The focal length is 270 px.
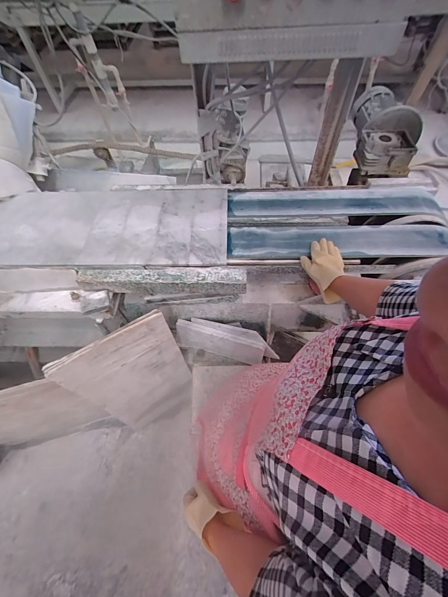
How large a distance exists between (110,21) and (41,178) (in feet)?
5.629

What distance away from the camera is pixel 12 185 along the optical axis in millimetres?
880

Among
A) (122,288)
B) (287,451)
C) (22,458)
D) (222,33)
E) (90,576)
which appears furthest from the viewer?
(22,458)

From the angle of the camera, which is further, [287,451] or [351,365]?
[351,365]

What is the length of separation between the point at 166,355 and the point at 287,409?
70.3 centimetres

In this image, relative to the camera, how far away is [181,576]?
96.8 centimetres

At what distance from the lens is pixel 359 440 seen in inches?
7.66

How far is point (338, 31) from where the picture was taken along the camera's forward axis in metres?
0.478

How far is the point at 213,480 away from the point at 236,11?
2.878ft

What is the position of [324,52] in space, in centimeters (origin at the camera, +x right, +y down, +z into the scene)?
(18.8, -46.2, 51.1)

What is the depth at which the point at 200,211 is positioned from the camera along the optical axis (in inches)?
33.14

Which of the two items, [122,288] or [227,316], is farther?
[227,316]

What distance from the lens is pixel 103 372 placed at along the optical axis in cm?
77.5

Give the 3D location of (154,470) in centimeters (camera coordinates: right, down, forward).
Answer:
(-28.3, 70.5, 112.7)

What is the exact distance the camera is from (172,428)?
1212mm

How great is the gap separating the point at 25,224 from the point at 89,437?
0.928 m

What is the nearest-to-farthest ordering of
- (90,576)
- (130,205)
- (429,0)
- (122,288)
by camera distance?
1. (122,288)
2. (130,205)
3. (90,576)
4. (429,0)

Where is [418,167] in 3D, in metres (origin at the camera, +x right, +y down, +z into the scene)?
(1.509, -1.021, 2.119)

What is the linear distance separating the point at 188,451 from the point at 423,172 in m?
2.533

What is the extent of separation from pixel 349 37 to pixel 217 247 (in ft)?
1.591

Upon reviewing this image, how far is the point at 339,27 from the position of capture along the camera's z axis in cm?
47.5

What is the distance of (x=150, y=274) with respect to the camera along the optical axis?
0.724 meters

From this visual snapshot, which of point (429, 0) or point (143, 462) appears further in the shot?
point (429, 0)
